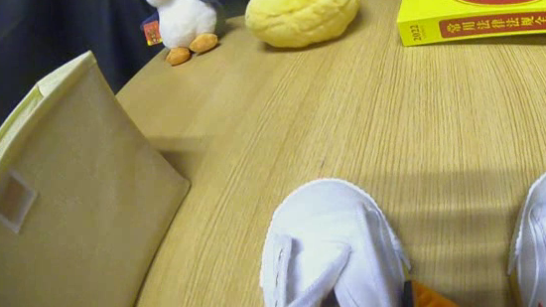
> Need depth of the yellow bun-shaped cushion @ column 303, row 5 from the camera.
It's about 0.375 metres away.
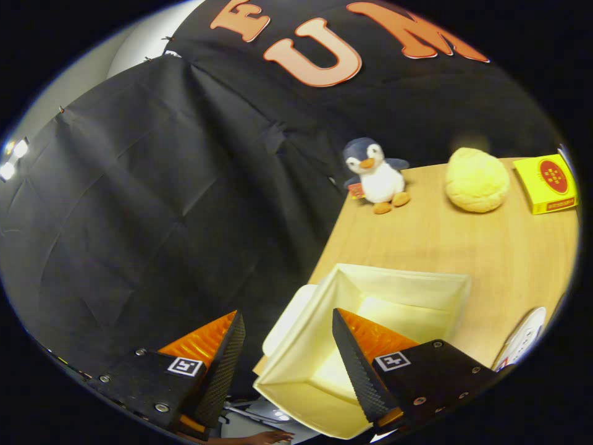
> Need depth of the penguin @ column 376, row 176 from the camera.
It's about 0.460 metres away.
